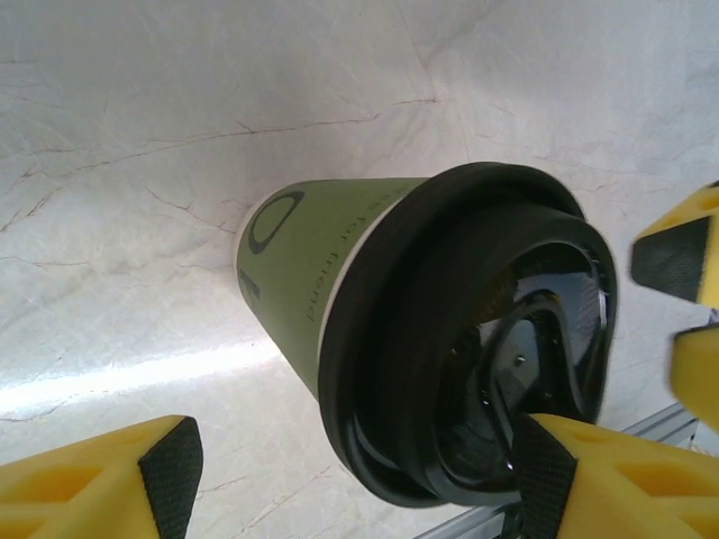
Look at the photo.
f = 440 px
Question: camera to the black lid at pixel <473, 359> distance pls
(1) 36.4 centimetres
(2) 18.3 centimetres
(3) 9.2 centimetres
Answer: 3

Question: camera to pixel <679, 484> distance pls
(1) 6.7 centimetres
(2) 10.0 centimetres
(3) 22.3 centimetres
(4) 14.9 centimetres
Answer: 1

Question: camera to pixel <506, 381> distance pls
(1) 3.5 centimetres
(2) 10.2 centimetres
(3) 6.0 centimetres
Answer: 2

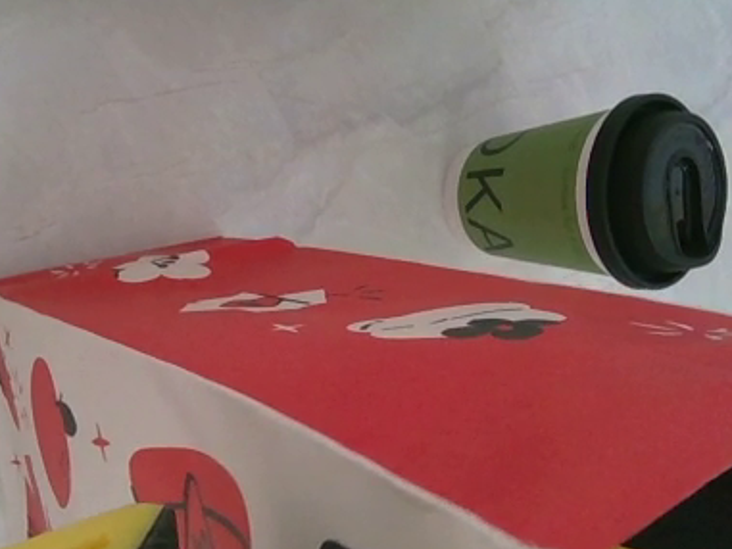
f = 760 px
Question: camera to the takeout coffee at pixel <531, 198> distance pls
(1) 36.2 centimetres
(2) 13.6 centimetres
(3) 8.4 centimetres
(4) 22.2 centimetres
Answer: 1

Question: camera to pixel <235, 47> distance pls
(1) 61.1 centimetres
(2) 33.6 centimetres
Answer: 2

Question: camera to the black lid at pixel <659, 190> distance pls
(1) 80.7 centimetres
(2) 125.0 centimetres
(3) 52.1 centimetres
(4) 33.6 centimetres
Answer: 4

